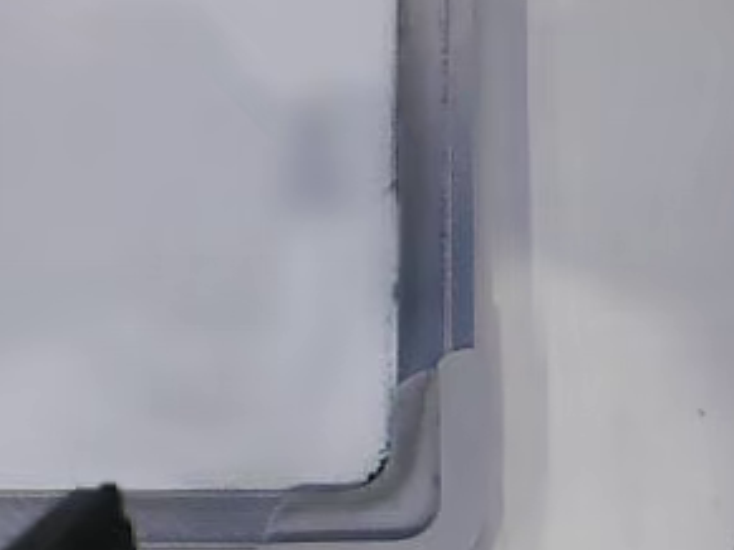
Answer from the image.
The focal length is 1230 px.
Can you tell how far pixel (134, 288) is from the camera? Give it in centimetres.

The estimated depth of pixel (134, 288) from the camera is 27.3 cm.

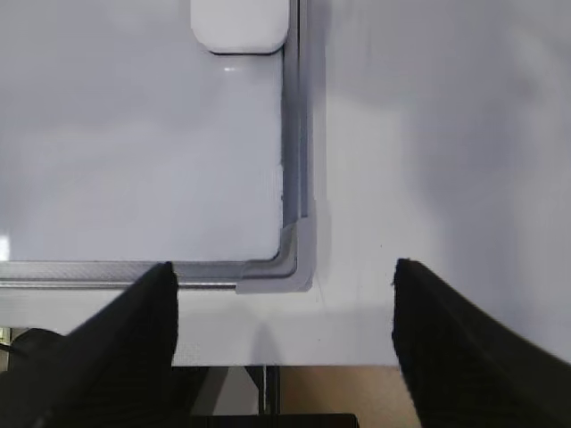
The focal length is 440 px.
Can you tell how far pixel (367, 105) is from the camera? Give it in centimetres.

The estimated depth of pixel (367, 105) from the camera is 29.6 cm.

